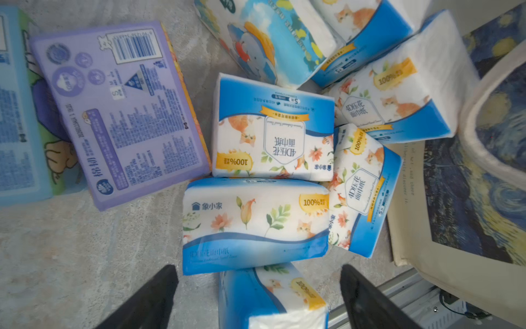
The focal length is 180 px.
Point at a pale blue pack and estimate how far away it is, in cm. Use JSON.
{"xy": [373, 24], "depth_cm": 15.9}
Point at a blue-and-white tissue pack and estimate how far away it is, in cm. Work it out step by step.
Position in the image: (254, 222)
Edge pixels: (183, 226), (328, 226)
Size in the image = 328 - 183 = 145 px
Real size ~ 12.8 cm
Depth = focal length * real size / size in the image = 180 * 12.8 / 145 = 15.9 cm
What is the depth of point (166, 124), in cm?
16.3
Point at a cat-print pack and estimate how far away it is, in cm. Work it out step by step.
Position in the image: (272, 124)
Edge pixels: (213, 124), (333, 130)
Size in the image = sqrt((333 - 213)**2 + (130 - 124)**2) = 120 px
Real size ~ 12.7 cm
Depth = focal length * real size / size in the image = 180 * 12.7 / 120 = 19.1 cm
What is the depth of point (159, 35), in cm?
16.1
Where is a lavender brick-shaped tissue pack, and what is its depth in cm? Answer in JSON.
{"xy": [110, 69], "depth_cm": 15.0}
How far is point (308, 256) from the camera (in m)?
0.171
